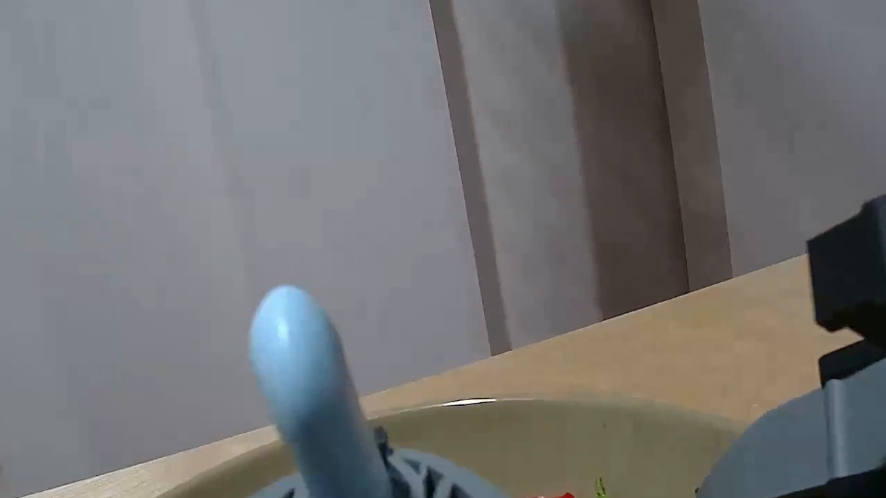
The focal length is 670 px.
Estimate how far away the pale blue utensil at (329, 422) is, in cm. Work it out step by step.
Physical size ≈ 1.1 cm
Edges: (284, 441), (362, 410)
Size in the image = √((362 - 284)² + (441 - 410)²) = 84 px
Distance = focal length × physical size / size in the image = 670 × 1.1 / 84 = 8.8 cm
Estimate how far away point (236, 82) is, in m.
1.385
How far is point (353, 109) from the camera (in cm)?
146.7
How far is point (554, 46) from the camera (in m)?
1.823
